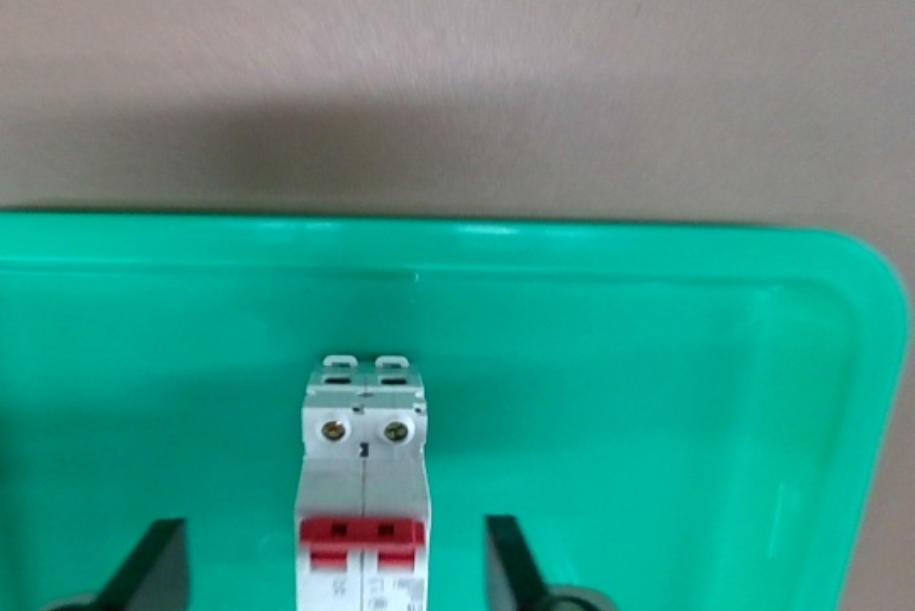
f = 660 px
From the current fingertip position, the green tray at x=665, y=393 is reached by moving 0.11 m to the right, 0.02 m up and 0.07 m forward.
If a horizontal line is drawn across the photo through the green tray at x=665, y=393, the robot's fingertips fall below it.
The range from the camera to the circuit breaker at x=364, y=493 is 0.18 m.
